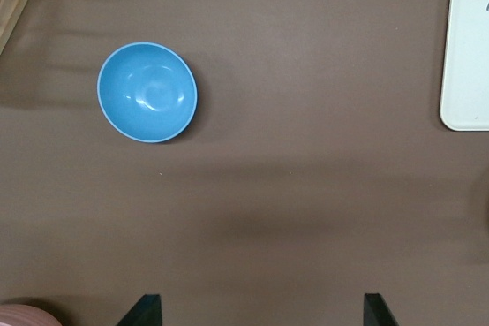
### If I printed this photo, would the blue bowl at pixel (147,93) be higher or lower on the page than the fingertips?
Higher.

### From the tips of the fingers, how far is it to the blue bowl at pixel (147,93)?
42.9 centimetres.

